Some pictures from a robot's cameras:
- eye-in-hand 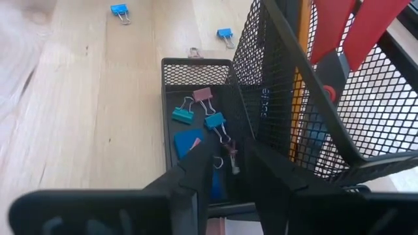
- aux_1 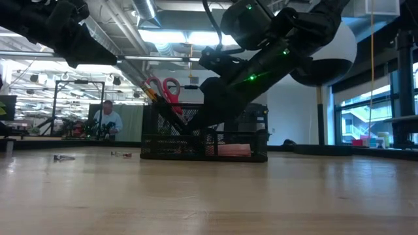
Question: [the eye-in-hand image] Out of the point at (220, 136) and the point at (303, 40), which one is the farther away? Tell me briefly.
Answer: It would be the point at (220, 136).

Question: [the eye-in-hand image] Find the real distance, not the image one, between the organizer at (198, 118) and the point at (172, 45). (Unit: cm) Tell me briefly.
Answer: Around 8.6 cm.

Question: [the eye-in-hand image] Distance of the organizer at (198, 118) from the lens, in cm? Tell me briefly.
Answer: The depth is 16.8 cm.

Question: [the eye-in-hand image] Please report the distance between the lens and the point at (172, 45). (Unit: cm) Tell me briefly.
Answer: The point at (172, 45) sits about 20.8 cm away.

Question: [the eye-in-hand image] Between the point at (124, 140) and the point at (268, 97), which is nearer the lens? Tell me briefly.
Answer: I'd say the point at (268, 97).

